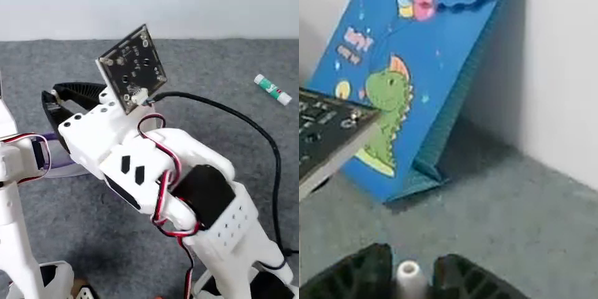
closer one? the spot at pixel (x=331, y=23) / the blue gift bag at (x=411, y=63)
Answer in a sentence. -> Between the spot at pixel (x=331, y=23) and the blue gift bag at (x=411, y=63), the one that comes first in depth is the blue gift bag at (x=411, y=63).
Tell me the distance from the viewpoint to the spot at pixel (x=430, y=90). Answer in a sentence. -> The distance from the camera to the spot at pixel (x=430, y=90) is 60 cm.
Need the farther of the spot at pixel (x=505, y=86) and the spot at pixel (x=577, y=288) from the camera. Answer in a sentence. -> Measured from the camera, the farther of the spot at pixel (x=505, y=86) and the spot at pixel (x=577, y=288) is the spot at pixel (x=505, y=86).
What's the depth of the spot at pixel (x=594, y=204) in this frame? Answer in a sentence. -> The range from the camera to the spot at pixel (x=594, y=204) is 60 cm.
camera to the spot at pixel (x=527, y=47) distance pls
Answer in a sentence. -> Seen from the camera, the spot at pixel (x=527, y=47) lies at a depth of 61 cm.
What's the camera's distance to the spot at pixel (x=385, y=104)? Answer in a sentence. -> The spot at pixel (x=385, y=104) has a depth from the camera of 64 cm.
